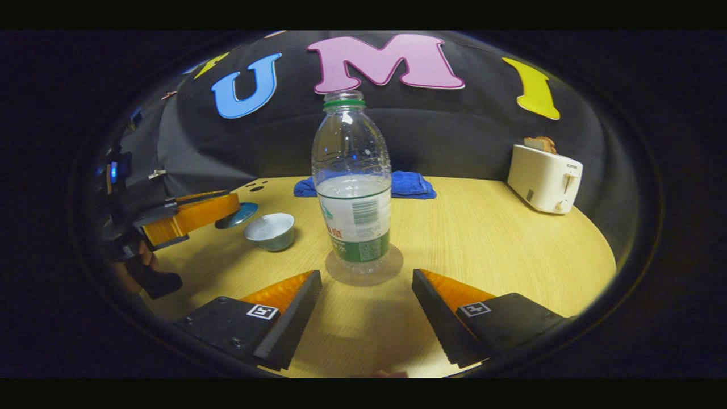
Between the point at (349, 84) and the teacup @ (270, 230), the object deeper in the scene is the point at (349, 84).
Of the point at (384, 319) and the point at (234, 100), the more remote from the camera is the point at (234, 100).
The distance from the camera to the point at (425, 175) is 54.5 centimetres.
